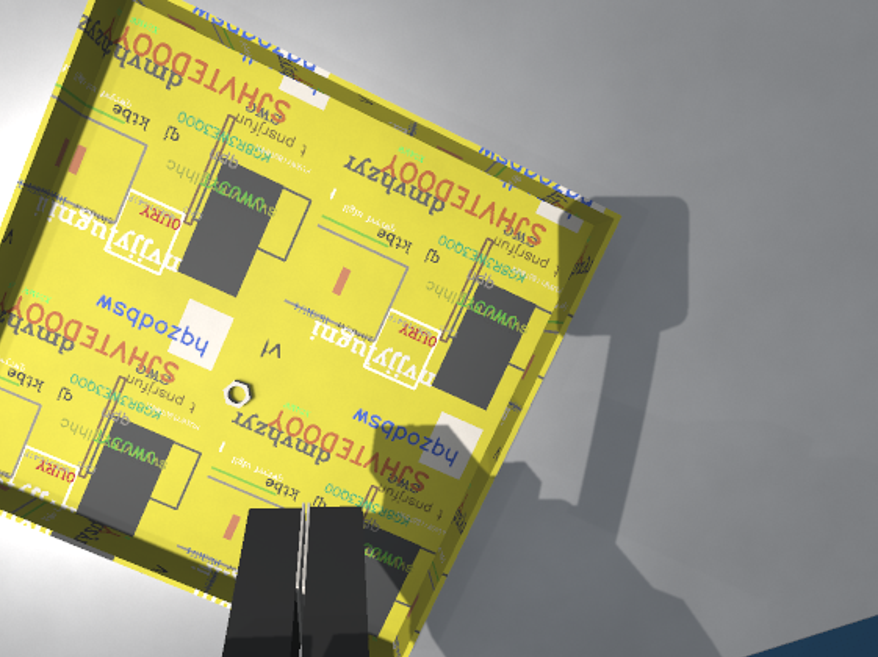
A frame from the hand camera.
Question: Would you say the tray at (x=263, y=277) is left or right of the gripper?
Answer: left

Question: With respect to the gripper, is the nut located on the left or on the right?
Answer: left

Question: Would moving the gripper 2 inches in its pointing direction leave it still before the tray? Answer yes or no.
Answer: yes

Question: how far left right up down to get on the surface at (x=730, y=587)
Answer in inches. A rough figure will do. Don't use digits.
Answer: seven inches right; four inches down

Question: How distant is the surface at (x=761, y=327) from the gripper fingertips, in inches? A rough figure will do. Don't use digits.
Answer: eight inches

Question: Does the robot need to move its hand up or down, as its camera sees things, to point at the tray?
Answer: up

